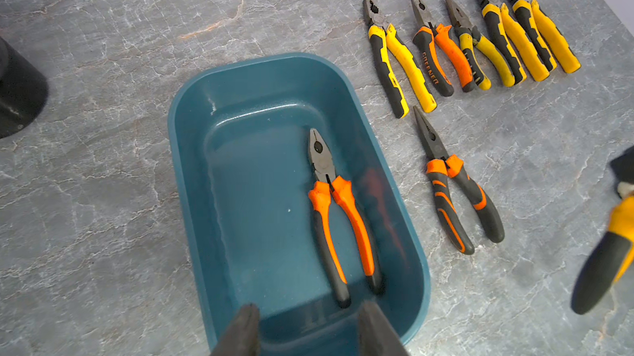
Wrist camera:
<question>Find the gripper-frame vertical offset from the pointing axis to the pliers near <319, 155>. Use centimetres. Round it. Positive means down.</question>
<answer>4</answer>
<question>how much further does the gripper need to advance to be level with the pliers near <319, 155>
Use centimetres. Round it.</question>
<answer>20</answer>
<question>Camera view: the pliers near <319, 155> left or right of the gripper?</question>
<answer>right</answer>
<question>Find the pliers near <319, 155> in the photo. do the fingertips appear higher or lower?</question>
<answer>lower</answer>
